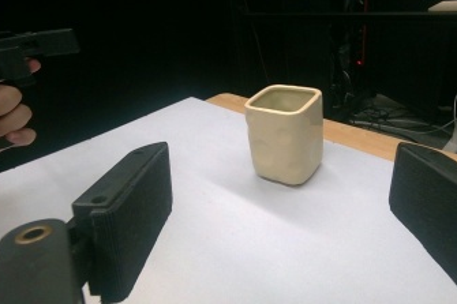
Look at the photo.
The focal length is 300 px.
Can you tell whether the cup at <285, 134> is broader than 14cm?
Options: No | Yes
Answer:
No
